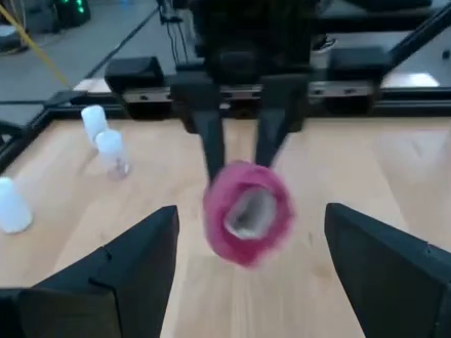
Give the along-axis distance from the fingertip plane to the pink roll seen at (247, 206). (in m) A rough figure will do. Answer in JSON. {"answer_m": 0.03}
